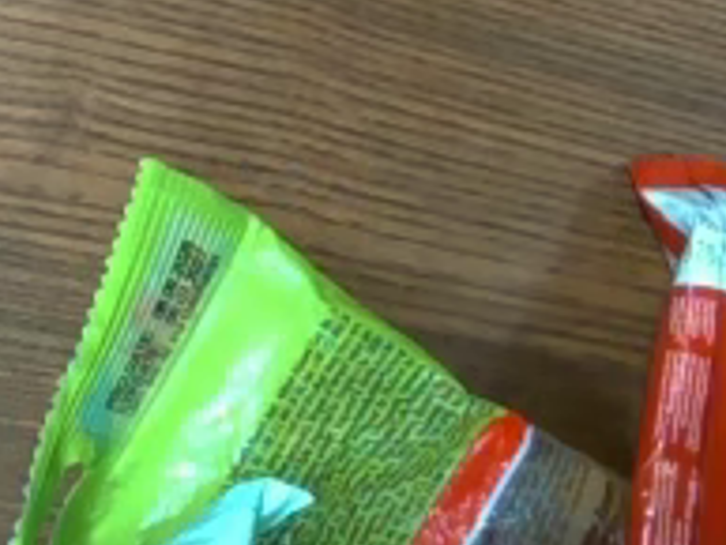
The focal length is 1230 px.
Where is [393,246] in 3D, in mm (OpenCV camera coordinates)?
(5, -5, 233)

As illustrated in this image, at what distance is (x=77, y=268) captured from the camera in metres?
0.215

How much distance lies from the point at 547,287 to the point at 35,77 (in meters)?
0.105

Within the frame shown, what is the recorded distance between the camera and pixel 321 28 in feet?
0.746

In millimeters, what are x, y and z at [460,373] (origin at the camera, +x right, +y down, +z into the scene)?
(18, 20, 239)

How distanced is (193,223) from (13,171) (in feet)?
0.113

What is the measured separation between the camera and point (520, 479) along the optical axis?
0.221 metres

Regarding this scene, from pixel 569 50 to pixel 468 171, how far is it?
0.031 m

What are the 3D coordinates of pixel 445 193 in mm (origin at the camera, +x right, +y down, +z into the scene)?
(15, -15, 236)

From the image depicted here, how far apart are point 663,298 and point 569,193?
0.097ft

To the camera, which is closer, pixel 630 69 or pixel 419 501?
pixel 419 501

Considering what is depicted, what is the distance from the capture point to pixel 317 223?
0.229 m

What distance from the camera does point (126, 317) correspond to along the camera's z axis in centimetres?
19.9

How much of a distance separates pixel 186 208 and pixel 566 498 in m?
0.086

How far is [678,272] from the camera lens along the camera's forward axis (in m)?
0.233

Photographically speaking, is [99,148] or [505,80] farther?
[505,80]

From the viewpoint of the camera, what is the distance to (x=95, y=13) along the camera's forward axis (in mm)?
215

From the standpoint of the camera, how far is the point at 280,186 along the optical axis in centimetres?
22.6

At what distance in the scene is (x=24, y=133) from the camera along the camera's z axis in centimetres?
21.2

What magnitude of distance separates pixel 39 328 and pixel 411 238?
0.235ft
